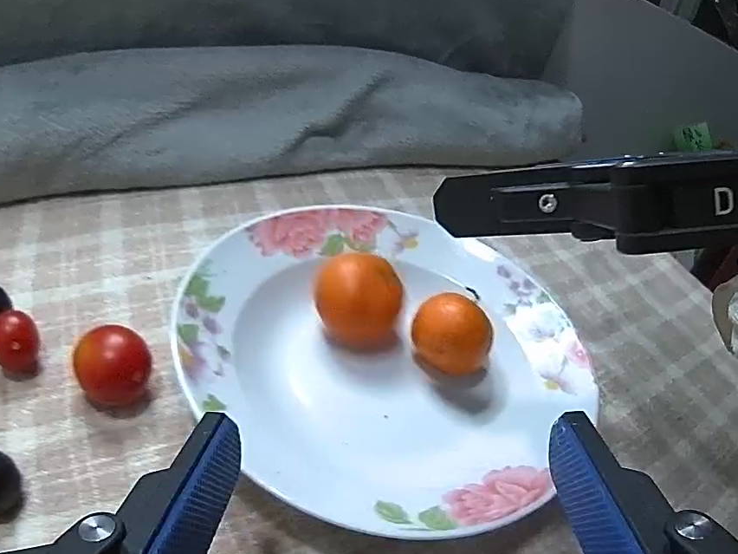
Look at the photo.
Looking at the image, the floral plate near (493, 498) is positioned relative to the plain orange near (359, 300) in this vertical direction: down.
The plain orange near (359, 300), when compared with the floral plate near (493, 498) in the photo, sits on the left.
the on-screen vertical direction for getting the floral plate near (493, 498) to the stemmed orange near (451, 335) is up
